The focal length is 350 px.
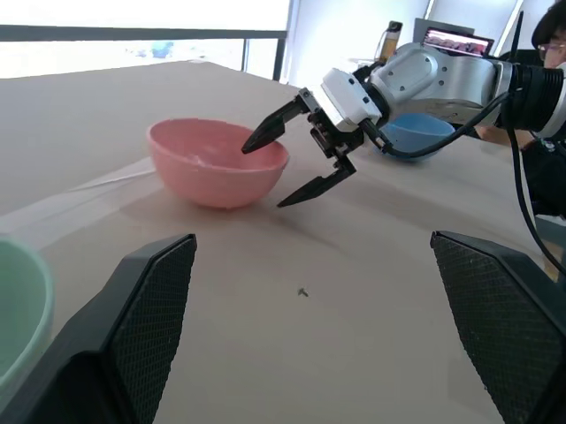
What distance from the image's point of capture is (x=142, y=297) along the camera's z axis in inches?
2.63

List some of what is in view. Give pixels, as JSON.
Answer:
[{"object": "person", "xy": [548, 34]}, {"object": "screen", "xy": [455, 40]}]

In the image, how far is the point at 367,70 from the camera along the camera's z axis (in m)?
0.35

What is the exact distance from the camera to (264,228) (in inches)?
13.11

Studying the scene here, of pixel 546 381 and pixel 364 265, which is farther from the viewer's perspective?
pixel 364 265

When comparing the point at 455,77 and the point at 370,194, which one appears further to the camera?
the point at 370,194

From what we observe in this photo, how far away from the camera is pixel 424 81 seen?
0.33 m

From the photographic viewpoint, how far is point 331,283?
287 mm

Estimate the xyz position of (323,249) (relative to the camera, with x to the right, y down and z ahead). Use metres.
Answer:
(0.037, 0.033, 0.323)

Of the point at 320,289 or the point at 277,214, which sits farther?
the point at 277,214

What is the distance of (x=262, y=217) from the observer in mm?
347

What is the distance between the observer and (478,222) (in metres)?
0.43

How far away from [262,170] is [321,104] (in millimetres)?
87

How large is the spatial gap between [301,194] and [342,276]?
3.69 inches

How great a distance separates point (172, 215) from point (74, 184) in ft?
0.37

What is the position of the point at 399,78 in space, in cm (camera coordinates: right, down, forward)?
(11.0, -12.9, 33.0)

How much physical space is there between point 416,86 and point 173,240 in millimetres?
311

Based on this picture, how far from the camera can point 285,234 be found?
1.083ft
